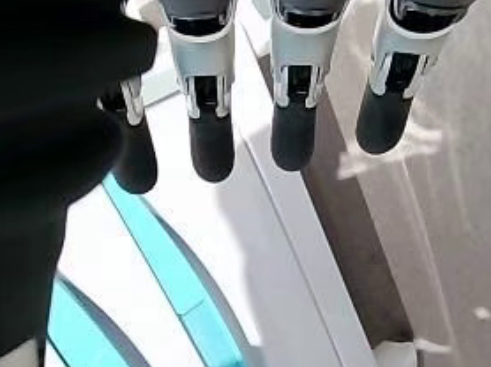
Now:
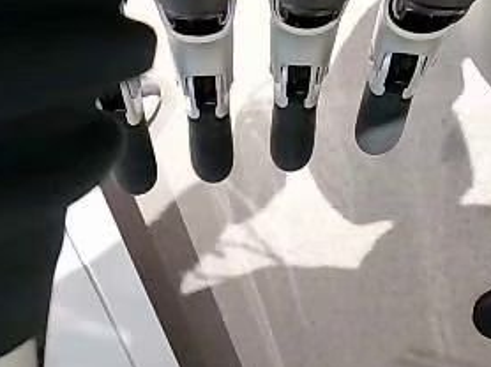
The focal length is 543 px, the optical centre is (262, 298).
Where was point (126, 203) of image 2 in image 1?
hidden
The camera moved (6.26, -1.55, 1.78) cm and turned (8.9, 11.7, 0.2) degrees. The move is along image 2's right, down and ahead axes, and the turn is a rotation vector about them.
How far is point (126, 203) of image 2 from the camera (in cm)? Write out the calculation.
In image 1: hidden, so can't triangulate
Depth by eye ≈ 80.9 cm
